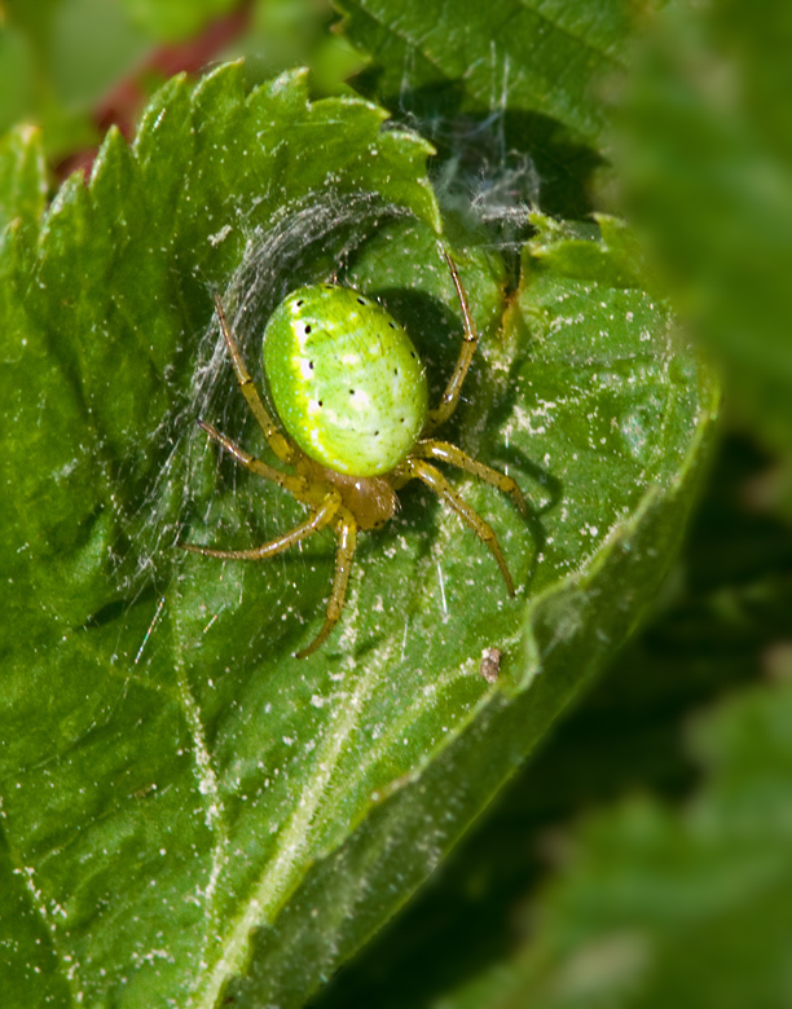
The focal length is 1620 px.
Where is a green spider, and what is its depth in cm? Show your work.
Location: (352, 424)
Opposite edges: (321, 285), (333, 626)
Size in the image = sqrt((333 - 321)**2 + (626 - 285)**2) = 341 px
Physical size ~ 1.1 cm
Depth = focal length * physical size / size in the image = 1620 * 1.1 / 341 = 5.2 cm
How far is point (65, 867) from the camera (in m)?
0.048
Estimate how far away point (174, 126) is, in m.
0.047
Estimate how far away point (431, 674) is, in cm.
4.9
